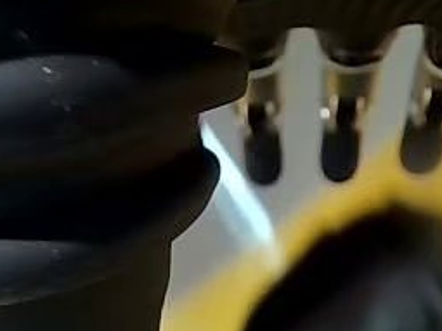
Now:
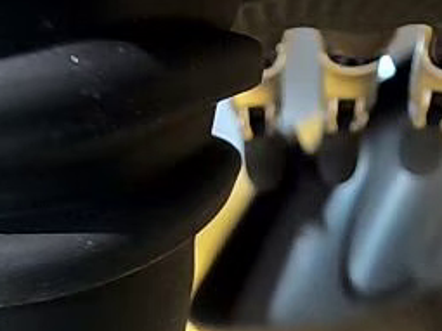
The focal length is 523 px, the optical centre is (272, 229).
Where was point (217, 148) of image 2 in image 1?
on the gripper
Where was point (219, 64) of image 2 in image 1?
on the gripper
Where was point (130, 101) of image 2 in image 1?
on the gripper
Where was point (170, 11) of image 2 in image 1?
on the gripper
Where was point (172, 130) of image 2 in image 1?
on the gripper
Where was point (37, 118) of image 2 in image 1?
on the gripper
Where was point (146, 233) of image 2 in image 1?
on the gripper
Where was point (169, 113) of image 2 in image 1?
on the gripper
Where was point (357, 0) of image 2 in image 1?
on the gripper
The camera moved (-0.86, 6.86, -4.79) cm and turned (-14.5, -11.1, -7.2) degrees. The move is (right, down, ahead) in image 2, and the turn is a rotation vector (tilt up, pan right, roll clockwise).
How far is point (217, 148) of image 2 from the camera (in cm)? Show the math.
Match in image 1: it moves with the camera, so can't triangulate
Depth by eye ≈ 7.2 cm
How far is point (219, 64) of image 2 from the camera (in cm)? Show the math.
Match in image 1: it moves with the camera, so can't triangulate
Depth by eye ≈ 6.4 cm
